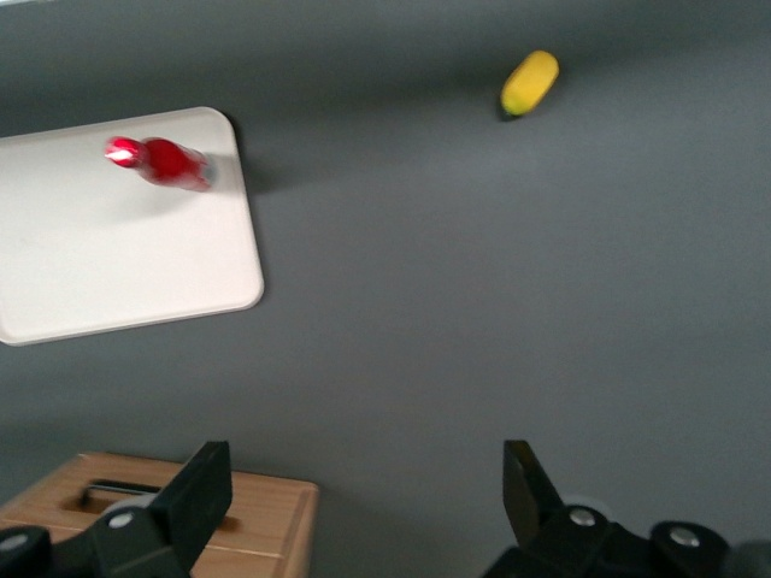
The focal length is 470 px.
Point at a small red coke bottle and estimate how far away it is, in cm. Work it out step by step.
Position in the image: (164, 163)
Endpoints: (155, 183), (163, 139)
Span in pixels = sqrt((163 - 155)**2 + (183 - 139)**2) = 45 px
True span ~ 4.5 cm
Distance from the camera = focal length * true span / span in pixels = 470 * 4.5 / 45 = 47.0 cm
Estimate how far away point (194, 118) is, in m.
0.589
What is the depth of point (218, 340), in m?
0.633
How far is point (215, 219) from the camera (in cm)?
60.9
